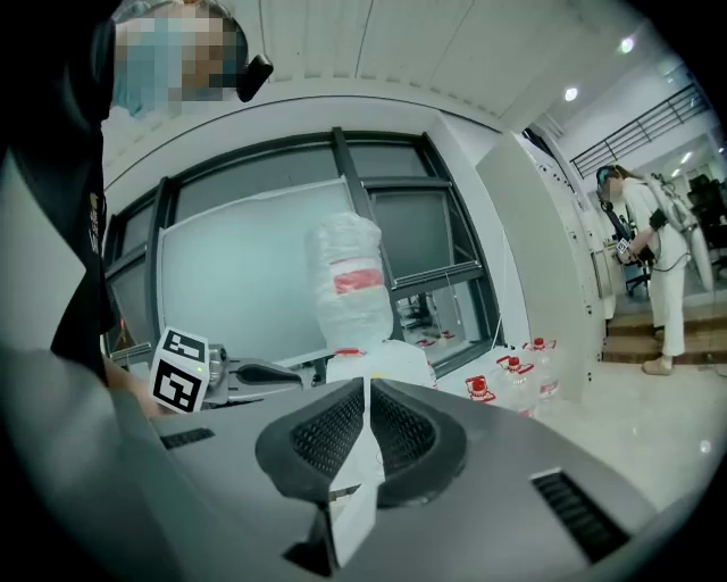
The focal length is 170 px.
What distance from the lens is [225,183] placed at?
1192 mm

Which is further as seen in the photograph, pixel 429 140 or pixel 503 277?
pixel 429 140

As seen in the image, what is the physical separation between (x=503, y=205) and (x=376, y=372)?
151.5cm

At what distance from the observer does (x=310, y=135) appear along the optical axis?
1.28 m

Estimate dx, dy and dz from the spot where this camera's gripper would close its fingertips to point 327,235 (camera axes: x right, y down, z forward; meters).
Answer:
(-0.120, -0.233, 0.437)

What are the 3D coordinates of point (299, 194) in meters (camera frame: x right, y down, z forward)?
(-0.542, -0.773, 1.235)

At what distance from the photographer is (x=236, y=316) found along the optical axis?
1.06 meters

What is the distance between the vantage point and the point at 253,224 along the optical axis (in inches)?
45.27

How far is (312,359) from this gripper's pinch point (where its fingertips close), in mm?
1194

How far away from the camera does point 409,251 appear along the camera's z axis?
4.662ft

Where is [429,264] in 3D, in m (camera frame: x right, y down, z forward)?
(0.571, -0.234, 1.479)

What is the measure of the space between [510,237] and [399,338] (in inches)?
46.56

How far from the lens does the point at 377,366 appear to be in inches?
19.43

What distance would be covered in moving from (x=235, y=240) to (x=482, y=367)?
7.030 ft

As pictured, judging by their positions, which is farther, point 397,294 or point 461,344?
point 461,344

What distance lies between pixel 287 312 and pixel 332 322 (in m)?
0.73

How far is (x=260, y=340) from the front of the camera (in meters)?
1.08

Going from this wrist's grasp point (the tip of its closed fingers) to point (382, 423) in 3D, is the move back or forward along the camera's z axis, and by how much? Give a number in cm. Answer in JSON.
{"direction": "back", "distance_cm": 1.9}

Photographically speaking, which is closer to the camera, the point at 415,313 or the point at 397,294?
the point at 397,294

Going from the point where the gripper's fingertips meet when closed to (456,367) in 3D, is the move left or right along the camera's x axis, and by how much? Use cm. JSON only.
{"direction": "right", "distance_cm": 72.9}

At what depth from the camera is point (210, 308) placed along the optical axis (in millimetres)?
1020

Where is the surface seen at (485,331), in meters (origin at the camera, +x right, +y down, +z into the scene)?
(1.191, 0.409, 1.492)

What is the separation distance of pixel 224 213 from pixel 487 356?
2519 mm

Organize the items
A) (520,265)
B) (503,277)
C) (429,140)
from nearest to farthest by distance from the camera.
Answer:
(520,265) < (503,277) < (429,140)

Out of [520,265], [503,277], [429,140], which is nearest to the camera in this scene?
[520,265]

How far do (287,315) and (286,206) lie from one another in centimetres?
84.8

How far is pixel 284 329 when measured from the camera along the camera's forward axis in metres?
1.12
